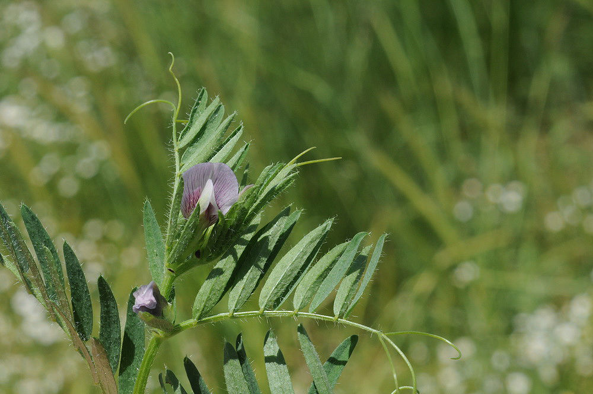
<question>Judging from the image, how far is the green leaflet at (255,260) from the flower bud at (149,300)? [cm]</question>
<answer>2.3 centimeters</answer>
<question>Straight-line distance, the point at (241,252) to the purple flower at (209,190)? [cm]</question>
<answer>1.5 centimeters</answer>
<question>How much distance separates the camera from the purple flower at (209,190)? [cm]</question>
<answer>15.4 centimeters</answer>
<question>Quick check: how far is the point at (264,230) from the point at (201,117)? [cm]</question>
<answer>2.7 centimeters</answer>
<question>Find the distance between the flower bud and the camera. [cm]</question>
<answer>14.9 centimeters</answer>
<question>Which of the point at (201,117) and the point at (145,302) is at the greater distance from the camera?</question>
<answer>the point at (201,117)</answer>
<question>Is the gap between the camera and the point at (264,230) smaller than 36 centimeters? Return a boolean.</question>
<answer>true</answer>
